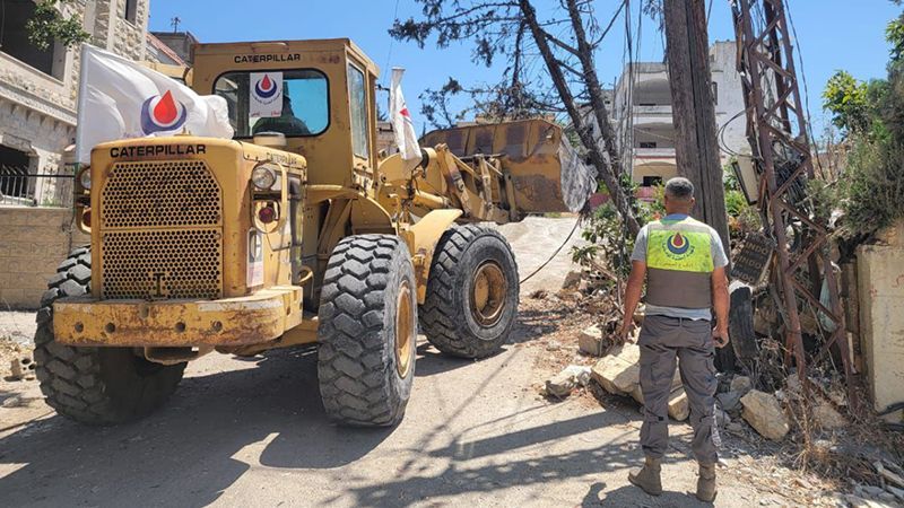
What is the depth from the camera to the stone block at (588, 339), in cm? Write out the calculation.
Edges: (594, 325), (594, 356)
Actual size across the line of sight ≈ 33.0 cm
Size in the image = 356 − 325 = 31 px
Focal length ≈ 580 px
Depth = focal length × actual size / size in the image = 580 × 33.0 / 31 = 617.4 cm
